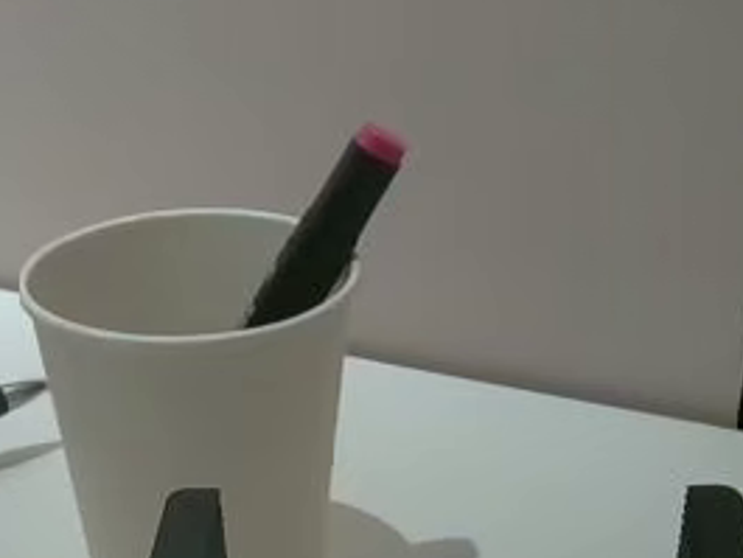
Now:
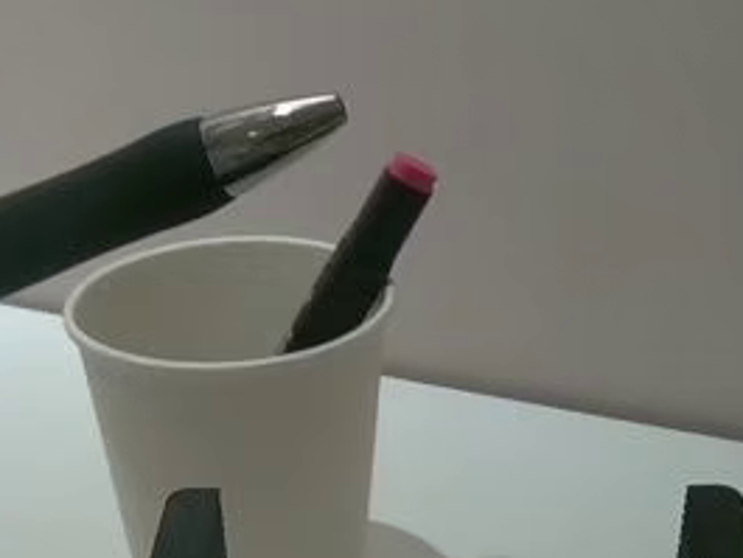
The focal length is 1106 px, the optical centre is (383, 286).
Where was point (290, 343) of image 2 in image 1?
[251, 318]
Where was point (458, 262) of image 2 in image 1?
[419, 239]
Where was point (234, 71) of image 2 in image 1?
[192, 40]
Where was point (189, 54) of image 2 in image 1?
[145, 21]
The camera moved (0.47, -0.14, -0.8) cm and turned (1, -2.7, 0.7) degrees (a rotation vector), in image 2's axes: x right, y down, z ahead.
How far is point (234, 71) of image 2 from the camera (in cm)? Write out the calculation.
In image 1: (192, 40)
Lens distortion: small
Corrected for the turn = (192, 40) rotated by (-1, 2.7, -0.7) degrees = (243, 64)
Parallax in x = 243 - 234 = 9 px, too small to triangulate
Estimated depth ≈ 47.4 cm
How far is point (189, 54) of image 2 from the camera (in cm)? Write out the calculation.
In image 1: (145, 21)
Lens distortion: small
Corrected for the turn = (145, 21) rotated by (-1, 2.7, -0.7) degrees = (197, 46)
Parallax in x = 197 - 189 = 8 px, too small to triangulate
Estimated depth ≈ 48.0 cm
